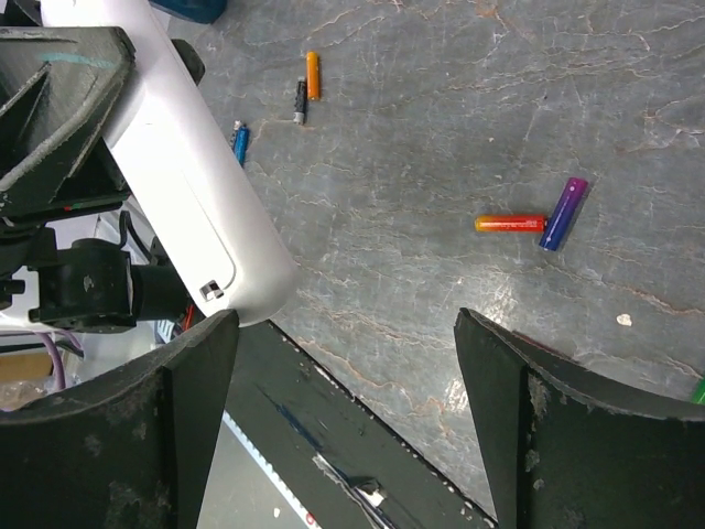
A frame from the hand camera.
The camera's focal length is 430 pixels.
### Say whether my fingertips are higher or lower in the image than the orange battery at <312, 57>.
lower

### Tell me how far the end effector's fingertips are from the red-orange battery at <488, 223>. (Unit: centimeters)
roughly 15.9 cm

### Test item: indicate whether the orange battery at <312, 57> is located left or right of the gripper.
left

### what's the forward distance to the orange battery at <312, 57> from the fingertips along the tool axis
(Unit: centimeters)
roughly 30.9 cm

